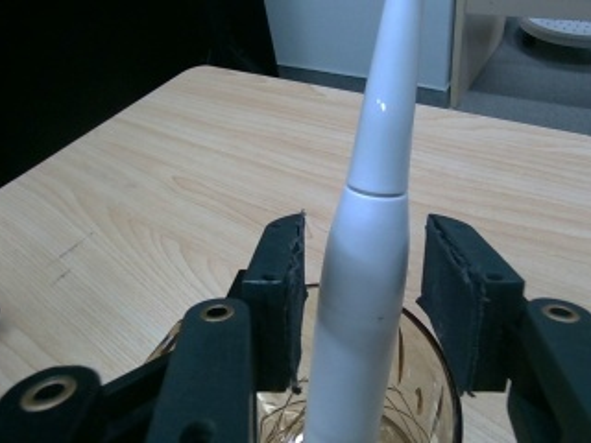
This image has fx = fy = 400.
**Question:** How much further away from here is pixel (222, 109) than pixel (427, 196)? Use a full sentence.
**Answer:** Along the optical axis, pixel (222, 109) lies beyond pixel (427, 196) by 5.8 inches.

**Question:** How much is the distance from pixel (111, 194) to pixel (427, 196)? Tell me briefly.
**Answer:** The Euclidean distance from pixel (111, 194) to pixel (427, 196) measures 10.6 inches.

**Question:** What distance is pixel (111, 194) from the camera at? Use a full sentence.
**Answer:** From where the picture was taken, pixel (111, 194) is about 14.4 inches away.

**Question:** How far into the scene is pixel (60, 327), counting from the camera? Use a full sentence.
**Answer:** Seen from the camera, pixel (60, 327) lies at a depth of 11.0 inches.

